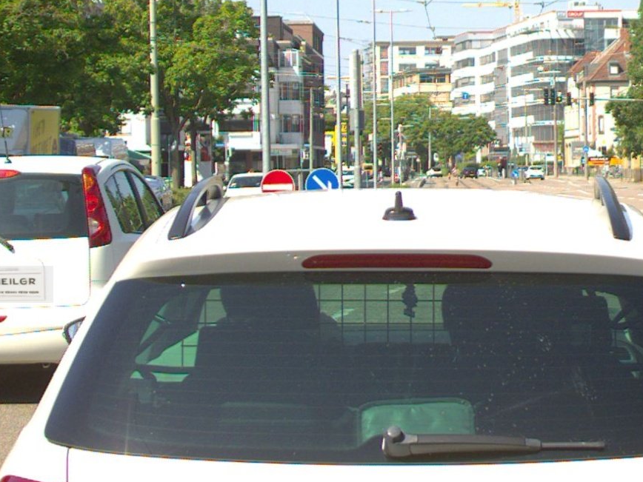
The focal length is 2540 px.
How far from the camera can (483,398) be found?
4.54 metres

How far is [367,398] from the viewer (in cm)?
447

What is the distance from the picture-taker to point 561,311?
4.48m

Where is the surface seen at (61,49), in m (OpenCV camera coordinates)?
(-7.59, -5.56, 74.44)

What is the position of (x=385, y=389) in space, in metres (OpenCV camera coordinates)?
(0.11, 0.26, 4.51)

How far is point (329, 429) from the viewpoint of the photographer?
441 centimetres

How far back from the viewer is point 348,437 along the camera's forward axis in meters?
4.44

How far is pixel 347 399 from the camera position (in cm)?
449

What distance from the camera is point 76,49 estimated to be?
244ft

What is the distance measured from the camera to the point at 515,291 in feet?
15.3

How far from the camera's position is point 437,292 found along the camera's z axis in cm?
469
